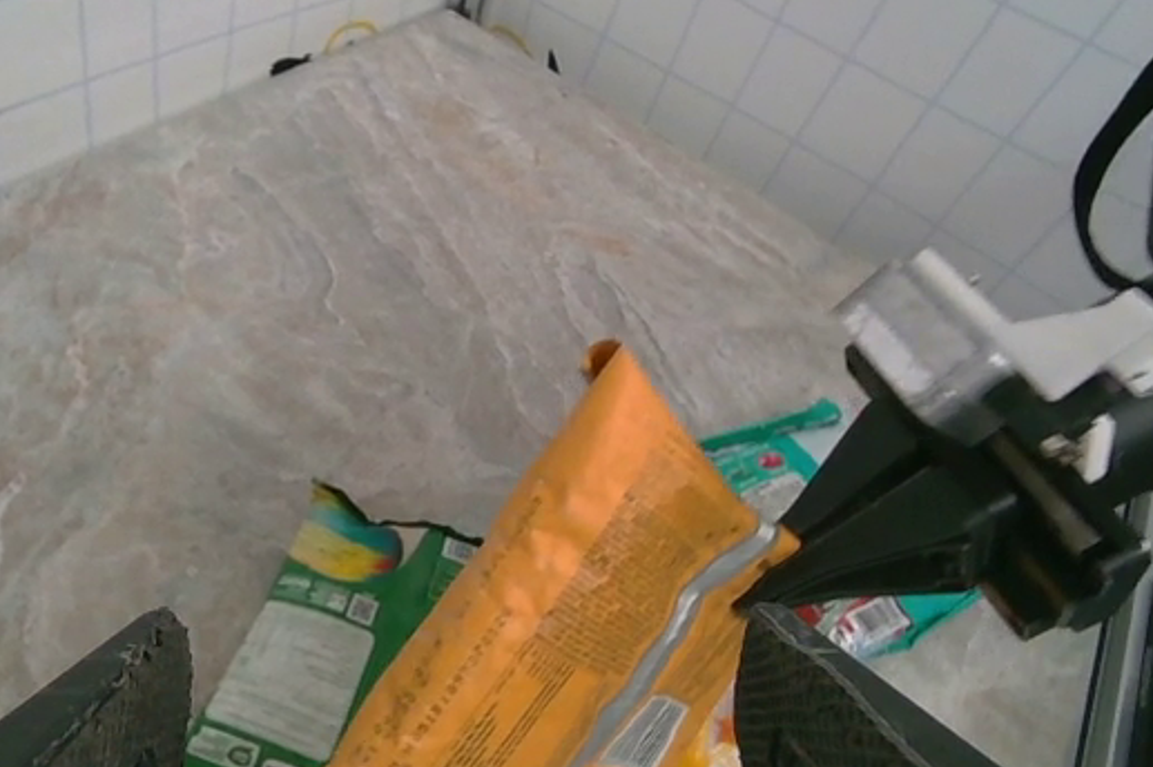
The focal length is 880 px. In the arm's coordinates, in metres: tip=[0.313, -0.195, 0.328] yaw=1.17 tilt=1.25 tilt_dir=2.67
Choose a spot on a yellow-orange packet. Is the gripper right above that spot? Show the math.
Yellow-orange packet: at (511, 745)
Going straight down, the gripper lands: below the picture
Error right in the picture ≈ 0.044 m
Error up in the picture ≈ 0.042 m
Picture right, in the arm's axes = (cos(yaw), sin(yaw)) = (cos(1.17), sin(1.17)) = (0.390, 0.921)
Picture up, in the arm's axes = (-sin(yaw), cos(yaw)) = (-0.921, 0.390)
Move = error right × picture right + error up × picture up = 0.044 × (0.390, 0.921) + 0.042 × (-0.921, 0.390) = (-0.022, 0.057) m
New position = tip + move = (0.313, -0.195) + (-0.022, 0.057) = (0.291, -0.138) m
Length of the move = √((-0.022)² + 0.057²) = 0.061 m
Lined up (within 0.02 m)? 0.061 ≥ 0.02, so no
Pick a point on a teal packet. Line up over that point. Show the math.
Teal packet: at (357, 583)
Going straight down, the gripper lands: below the picture
Error right in the picture ≈ 0.014 m
Error up in the picture ≈ 0.164 m
Picture right, in the arm's axes = (cos(yaw), sin(yaw)) = (cos(1.17), sin(1.17)) = (0.390, 0.921)
Picture up, in the arm's axes = (-sin(yaw), cos(yaw)) = (-0.921, 0.390)
Move = error right × picture right + error up × picture up = 0.014 × (0.390, 0.921) + 0.164 × (-0.921, 0.390) = (-0.146, 0.077) m
New position = tip + move = (0.313, -0.195) + (-0.146, 0.077) = (0.167, -0.118) m
Length of the move = √((-0.146)² + 0.077²) = 0.165 m
Lined up before the move (within 0.02 m)? 0.165 ≥ 0.02, so no
